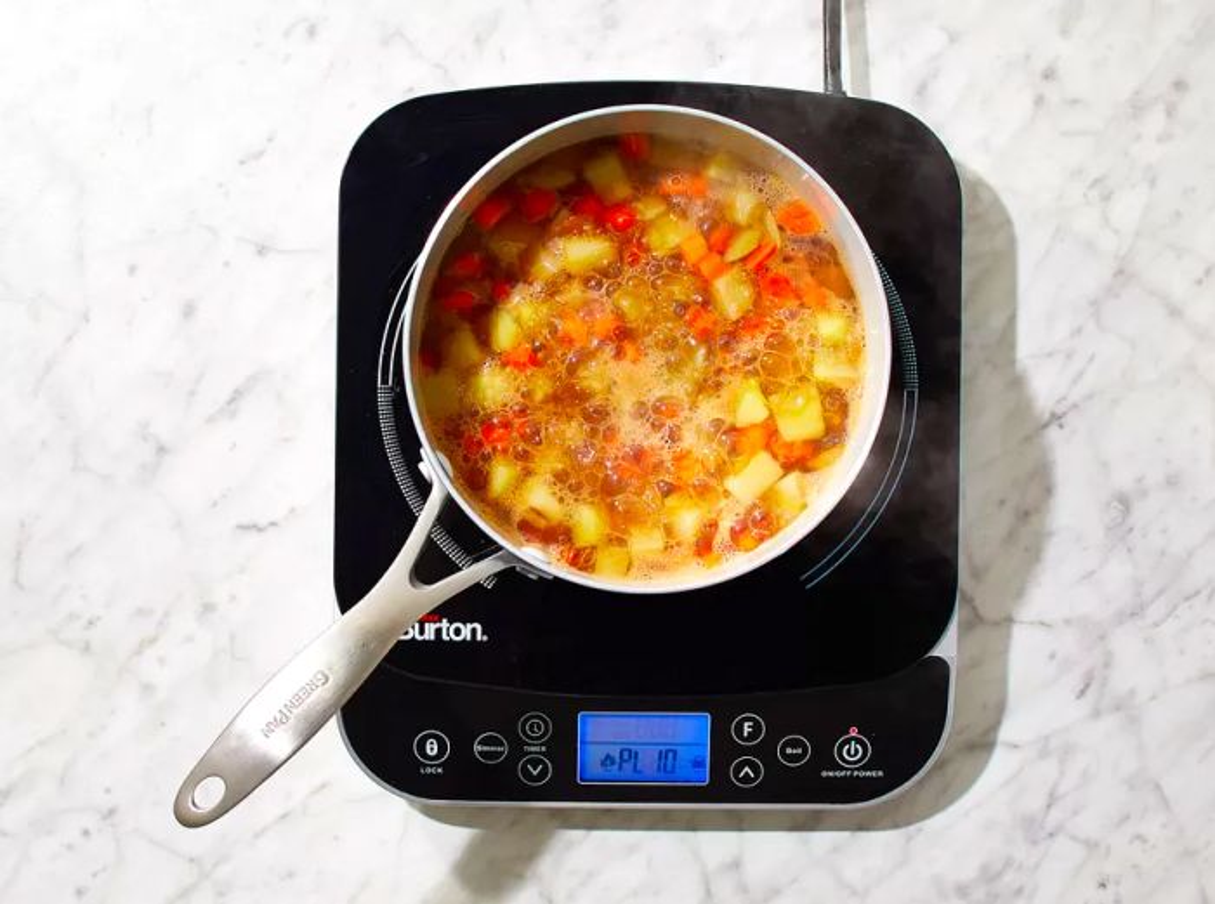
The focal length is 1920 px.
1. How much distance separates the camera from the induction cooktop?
Approximately 91.4 centimetres.
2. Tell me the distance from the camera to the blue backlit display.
Approximately 91.6 centimetres.
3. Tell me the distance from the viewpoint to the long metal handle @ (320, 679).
Approximately 81.4 centimetres.
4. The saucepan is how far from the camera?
Approximately 82.0 centimetres.
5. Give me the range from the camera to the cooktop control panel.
Approximately 91.6 centimetres.
